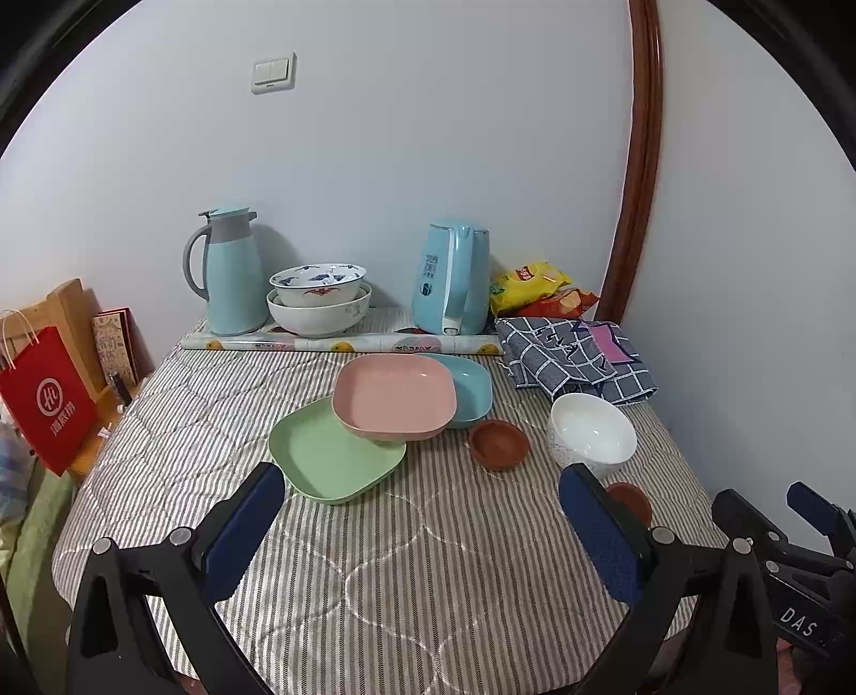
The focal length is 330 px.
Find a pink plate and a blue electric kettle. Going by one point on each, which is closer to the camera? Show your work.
Pink plate: at (388, 396), depth ≈ 41.1 cm
Blue electric kettle: at (453, 280), depth ≈ 48.5 cm
Comparison: 41.1 < 48.5
Answer: pink plate
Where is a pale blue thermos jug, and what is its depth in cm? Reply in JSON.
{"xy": [233, 288], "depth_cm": 51.7}
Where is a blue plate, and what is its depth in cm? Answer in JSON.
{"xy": [474, 389], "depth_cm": 48.0}
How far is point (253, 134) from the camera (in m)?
0.466
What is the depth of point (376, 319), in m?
0.650
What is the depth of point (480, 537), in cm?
29.7
